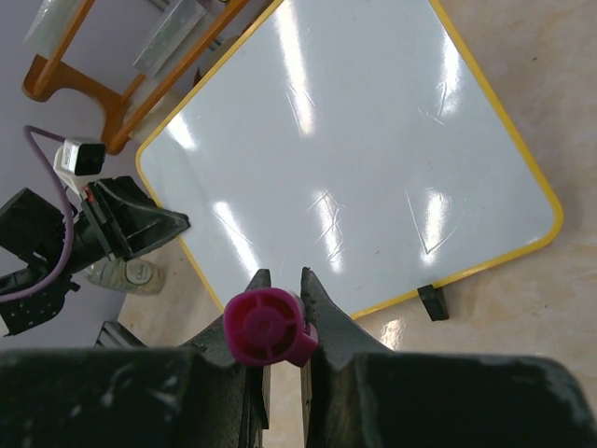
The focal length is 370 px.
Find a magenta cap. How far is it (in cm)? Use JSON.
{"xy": [268, 331], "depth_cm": 7.2}
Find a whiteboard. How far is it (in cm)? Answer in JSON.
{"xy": [349, 148], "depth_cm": 31.7}
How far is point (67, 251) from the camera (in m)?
0.434
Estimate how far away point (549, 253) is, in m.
0.280
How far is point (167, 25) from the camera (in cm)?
57.2
